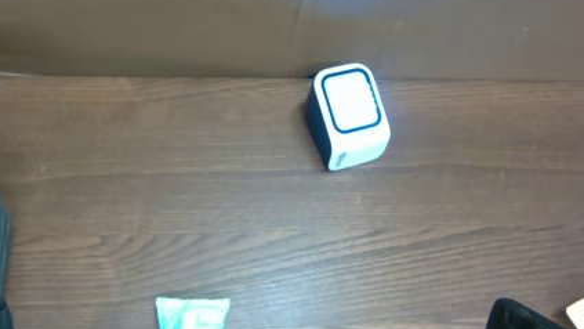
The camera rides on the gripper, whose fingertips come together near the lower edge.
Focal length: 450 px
Operator question: is the packet at pixel (191, 317) to the gripper's left in this view? Yes or no? Yes.
Work out how far the packet at pixel (191, 317) is from the camera's viewpoint. 516 mm.
